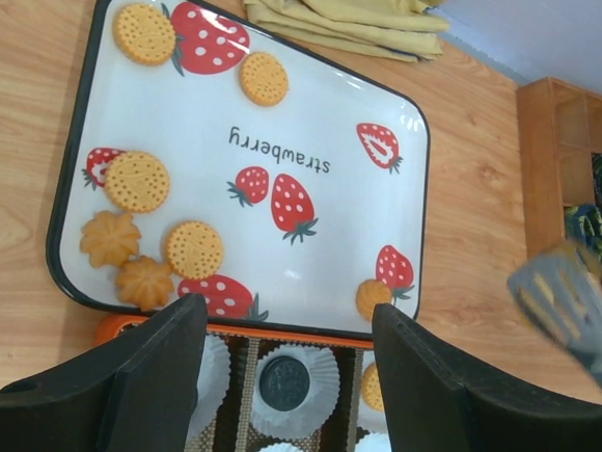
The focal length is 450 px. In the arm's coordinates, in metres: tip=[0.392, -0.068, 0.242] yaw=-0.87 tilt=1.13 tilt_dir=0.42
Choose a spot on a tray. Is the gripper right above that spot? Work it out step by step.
Tray: at (337, 102)
Where the gripper would land: (138, 317)
Gap right in the image ≈ 0.178 m
Gap up in the image ≈ 0.222 m
Image right, in the arm's axes = (cos(yaw), sin(yaw)) = (cos(-0.87), sin(-0.87)) = (0.645, -0.764)
Image up, in the arm's axes = (-sin(yaw), cos(yaw)) = (0.764, 0.645)
Move = gap right · image right + gap up · image up = 0.178 · (0.645, -0.764) + 0.222 · (0.764, 0.645) = (0.284, 0.007) m
Target = tip + move = (0.392, -0.068) + (0.284, 0.007) = (0.676, -0.061) m
Length of the move = √(0.284² + 0.007²) = 0.284 m
Lined up (within 0.02 m)? 0.284 ≥ 0.02, so no
